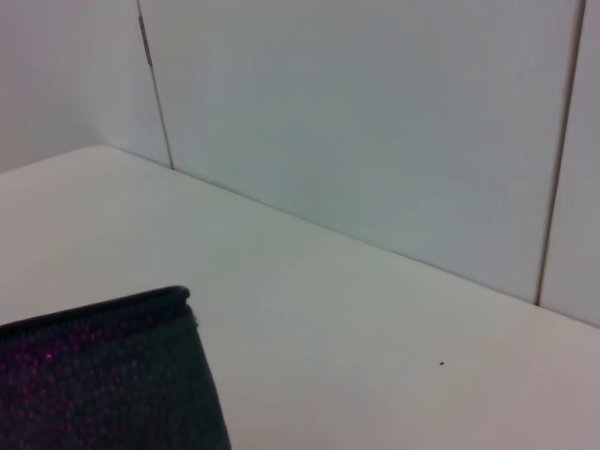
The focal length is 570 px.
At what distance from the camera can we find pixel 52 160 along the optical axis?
0.65 m

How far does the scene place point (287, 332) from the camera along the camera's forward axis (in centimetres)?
35.8

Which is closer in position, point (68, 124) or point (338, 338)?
point (338, 338)

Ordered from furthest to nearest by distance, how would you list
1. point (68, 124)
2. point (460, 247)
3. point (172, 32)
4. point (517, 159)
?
1. point (68, 124)
2. point (172, 32)
3. point (460, 247)
4. point (517, 159)

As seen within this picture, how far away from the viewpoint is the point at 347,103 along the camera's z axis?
380 mm

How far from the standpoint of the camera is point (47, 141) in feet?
2.45

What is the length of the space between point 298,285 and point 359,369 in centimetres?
9.2

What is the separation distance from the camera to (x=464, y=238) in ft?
1.20

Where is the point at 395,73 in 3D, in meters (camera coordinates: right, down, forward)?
(0.054, -0.093, 0.346)

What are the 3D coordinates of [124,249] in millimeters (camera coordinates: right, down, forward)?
(-149, 18, 466)

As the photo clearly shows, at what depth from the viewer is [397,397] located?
1.004ft

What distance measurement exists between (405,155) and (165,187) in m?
0.28

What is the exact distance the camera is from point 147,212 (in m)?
0.52

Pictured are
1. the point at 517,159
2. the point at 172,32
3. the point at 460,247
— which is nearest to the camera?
the point at 517,159

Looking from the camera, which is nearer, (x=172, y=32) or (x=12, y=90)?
(x=172, y=32)

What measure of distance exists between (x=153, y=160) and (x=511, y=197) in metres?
0.39

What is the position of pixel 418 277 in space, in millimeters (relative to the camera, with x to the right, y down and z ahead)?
(77, 34, 392)

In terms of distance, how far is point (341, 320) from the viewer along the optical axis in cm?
36.3

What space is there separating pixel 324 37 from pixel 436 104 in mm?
88

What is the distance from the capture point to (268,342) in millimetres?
351

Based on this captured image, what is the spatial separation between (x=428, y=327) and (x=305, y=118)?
0.563ft

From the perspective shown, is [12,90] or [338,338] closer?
[338,338]

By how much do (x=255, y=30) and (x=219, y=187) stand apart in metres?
0.17
